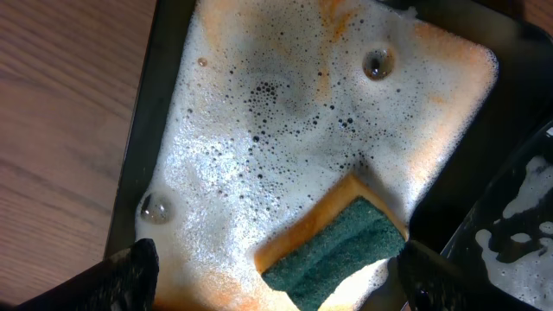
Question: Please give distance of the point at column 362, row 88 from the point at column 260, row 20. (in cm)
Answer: It comes to 7.1 cm.

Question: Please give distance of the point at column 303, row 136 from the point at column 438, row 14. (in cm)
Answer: It comes to 9.9 cm.

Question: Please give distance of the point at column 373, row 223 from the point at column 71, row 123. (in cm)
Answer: It comes to 20.3 cm.

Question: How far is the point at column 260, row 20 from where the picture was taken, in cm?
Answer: About 15.5 cm.

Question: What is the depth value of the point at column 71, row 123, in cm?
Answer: 18.2 cm from the camera.

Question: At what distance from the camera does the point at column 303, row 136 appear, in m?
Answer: Somewhere near 0.178 m.

